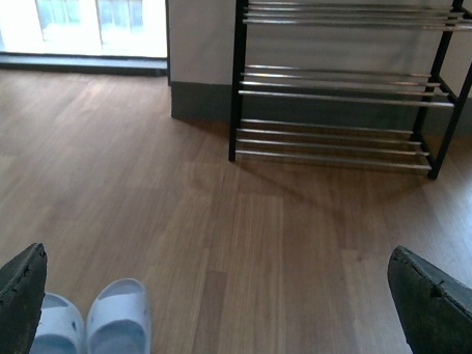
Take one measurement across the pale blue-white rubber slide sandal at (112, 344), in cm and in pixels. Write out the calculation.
Physical span ≈ 9.1 cm
Edges: (87, 344), (149, 344)
Span in the image = 149 - 87 = 62 px
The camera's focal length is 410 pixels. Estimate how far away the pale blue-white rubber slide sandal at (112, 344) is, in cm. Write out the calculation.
Depth = focal length · physical span / span in the image = 410 · 9.1 / 62 = 60.2 cm
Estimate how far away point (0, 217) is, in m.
0.885
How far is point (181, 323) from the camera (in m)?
0.668
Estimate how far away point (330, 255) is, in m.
0.784
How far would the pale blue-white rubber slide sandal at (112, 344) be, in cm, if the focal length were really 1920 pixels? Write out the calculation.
Depth = focal length · physical span / span in the image = 1920 · 9.1 / 62 = 281.8 cm
